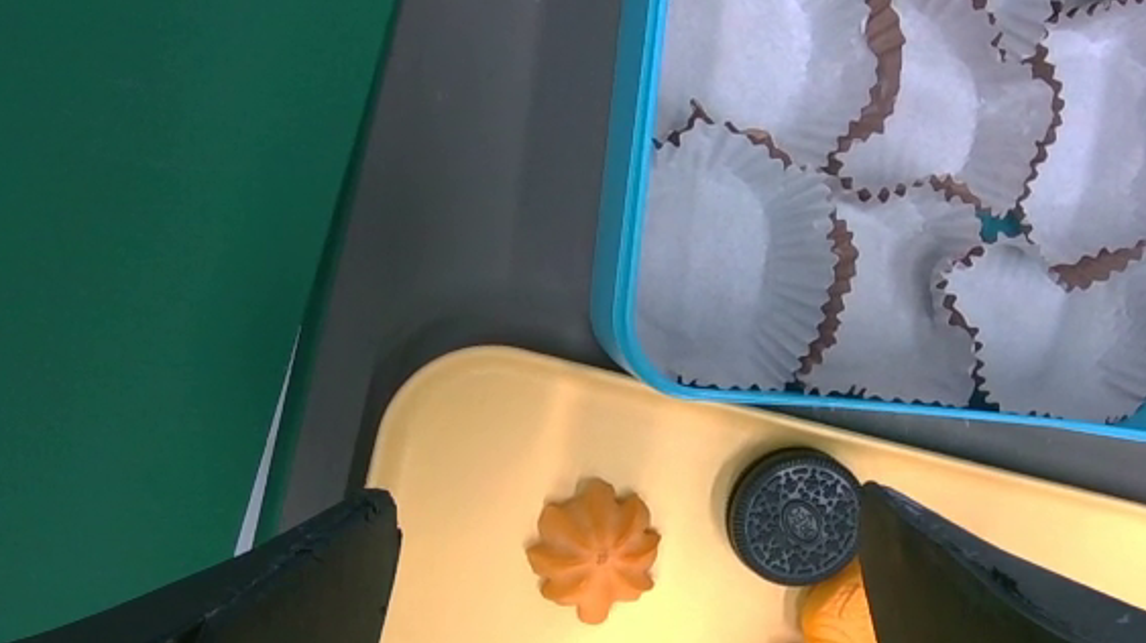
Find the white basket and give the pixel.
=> I'd need a view that shows the white basket, and this one doesn't.
Any cookies in view? Reply YES or NO.
=> YES
Distance of the yellow tray located at <477, 505> from the lens? (Unit: cm) Reply in plain English.
=> The distance between the lens and the yellow tray located at <477, 505> is 25.4 cm.
